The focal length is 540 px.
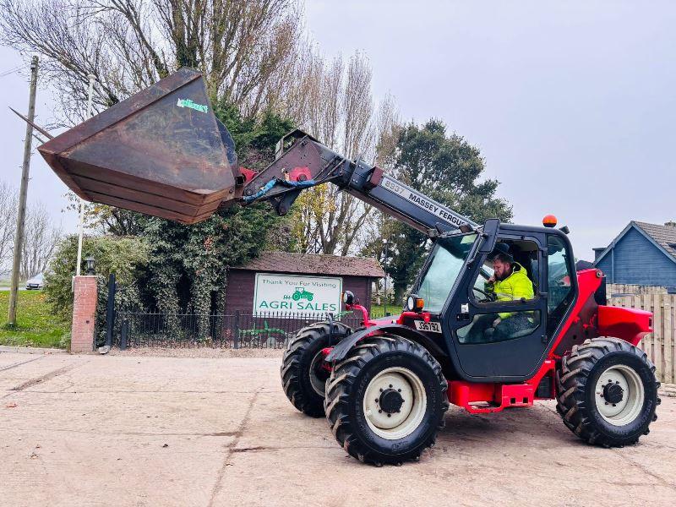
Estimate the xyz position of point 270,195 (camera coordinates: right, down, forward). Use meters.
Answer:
(-0.70, -0.60, 5.64)

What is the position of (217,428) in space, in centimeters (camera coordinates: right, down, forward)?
(-129, 188, 583)

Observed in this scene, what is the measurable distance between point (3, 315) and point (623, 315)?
18.8 m

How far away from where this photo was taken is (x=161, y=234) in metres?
14.9

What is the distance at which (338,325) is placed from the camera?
6.58 meters

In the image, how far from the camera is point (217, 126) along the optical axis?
4828mm

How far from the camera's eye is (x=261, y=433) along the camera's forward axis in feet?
18.6

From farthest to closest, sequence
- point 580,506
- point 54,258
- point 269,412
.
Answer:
point 54,258 → point 269,412 → point 580,506

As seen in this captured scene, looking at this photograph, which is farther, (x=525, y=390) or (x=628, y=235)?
(x=628, y=235)

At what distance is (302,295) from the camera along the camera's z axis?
16.0m

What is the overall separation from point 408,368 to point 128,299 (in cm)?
1001

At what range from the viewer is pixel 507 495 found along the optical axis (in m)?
4.08

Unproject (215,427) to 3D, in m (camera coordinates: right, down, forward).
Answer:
(-1.32, 1.89, 5.86)

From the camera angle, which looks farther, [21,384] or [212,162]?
[21,384]

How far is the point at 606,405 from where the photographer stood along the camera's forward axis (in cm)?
557

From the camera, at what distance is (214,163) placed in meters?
4.62

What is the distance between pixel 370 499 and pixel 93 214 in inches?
668

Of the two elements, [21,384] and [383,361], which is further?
[21,384]

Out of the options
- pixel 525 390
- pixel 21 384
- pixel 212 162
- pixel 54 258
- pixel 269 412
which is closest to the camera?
pixel 212 162

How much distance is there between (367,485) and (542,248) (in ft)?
9.93

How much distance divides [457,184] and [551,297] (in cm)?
3160

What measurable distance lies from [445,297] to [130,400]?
4.44 meters

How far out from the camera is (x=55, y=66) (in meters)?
17.6
